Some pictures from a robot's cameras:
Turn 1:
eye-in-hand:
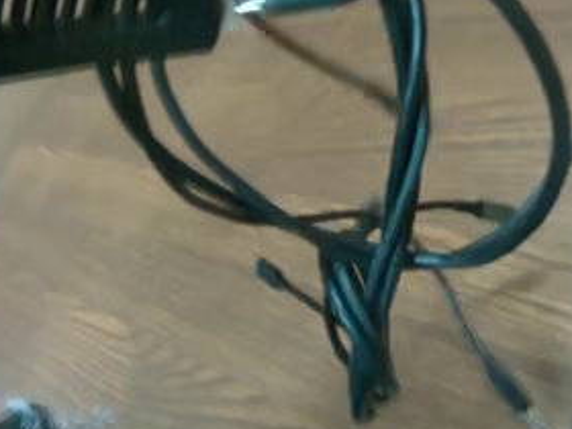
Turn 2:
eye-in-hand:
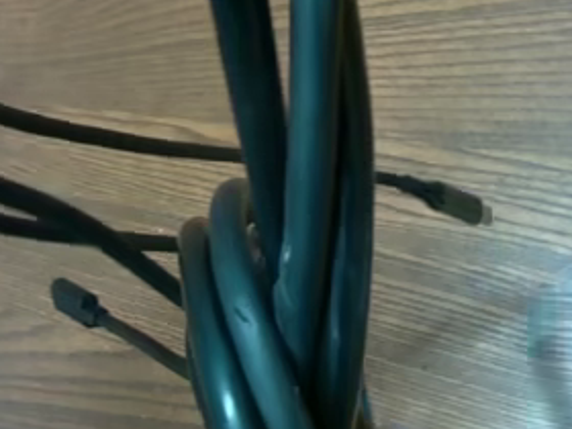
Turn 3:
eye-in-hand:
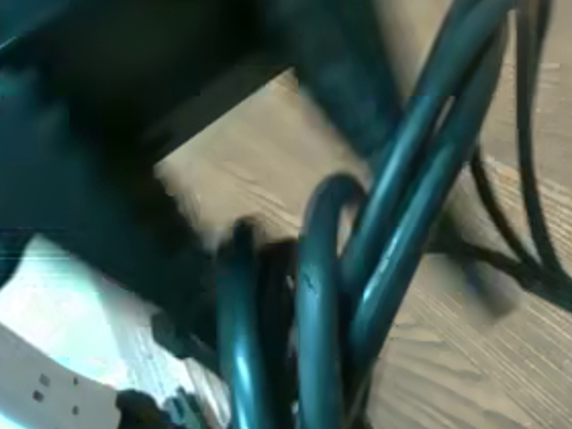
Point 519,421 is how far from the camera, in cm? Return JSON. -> {"estimate_cm": 44.3}
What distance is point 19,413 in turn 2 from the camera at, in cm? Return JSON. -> {"estimate_cm": 45.9}
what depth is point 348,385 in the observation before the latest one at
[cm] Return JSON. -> {"estimate_cm": 7.6}
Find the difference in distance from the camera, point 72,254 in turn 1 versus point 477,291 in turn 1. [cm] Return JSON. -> {"estimate_cm": 31.0}
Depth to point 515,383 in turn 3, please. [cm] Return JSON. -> {"estimate_cm": 46.3}
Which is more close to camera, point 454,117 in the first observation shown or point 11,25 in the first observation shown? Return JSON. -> {"estimate": "point 11,25 in the first observation shown"}
